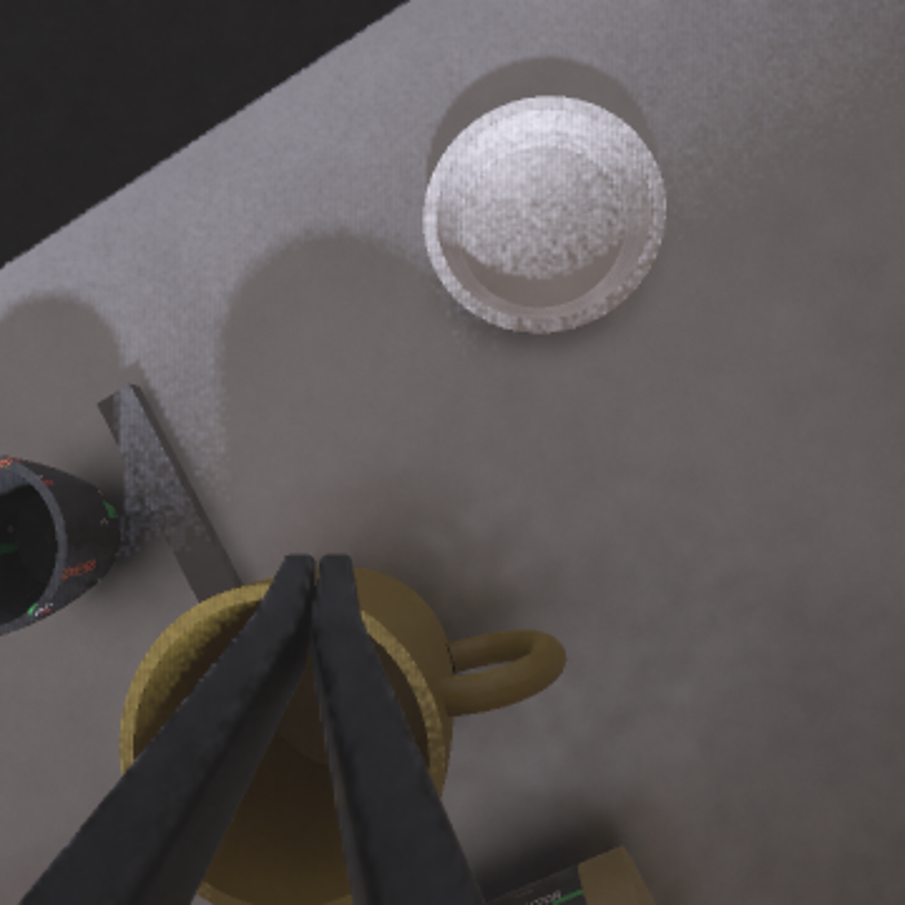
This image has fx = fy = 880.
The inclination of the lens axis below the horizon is 85°.
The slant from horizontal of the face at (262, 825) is 87°.
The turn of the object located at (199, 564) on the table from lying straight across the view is 61°.
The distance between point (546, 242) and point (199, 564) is 7 inches.
